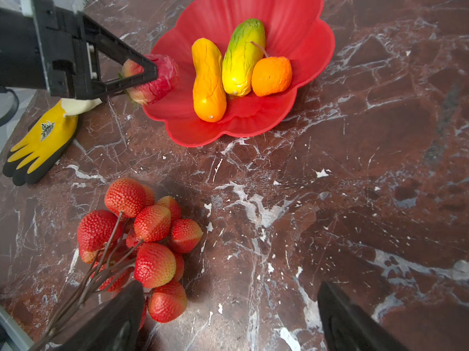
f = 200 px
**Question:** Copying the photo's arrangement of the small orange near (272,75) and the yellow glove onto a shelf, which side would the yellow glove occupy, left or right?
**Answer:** left

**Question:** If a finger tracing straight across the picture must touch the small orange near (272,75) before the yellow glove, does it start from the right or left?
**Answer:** right

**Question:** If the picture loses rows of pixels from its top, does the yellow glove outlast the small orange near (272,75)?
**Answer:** yes

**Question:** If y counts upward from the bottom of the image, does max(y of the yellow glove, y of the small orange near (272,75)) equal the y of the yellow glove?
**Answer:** no

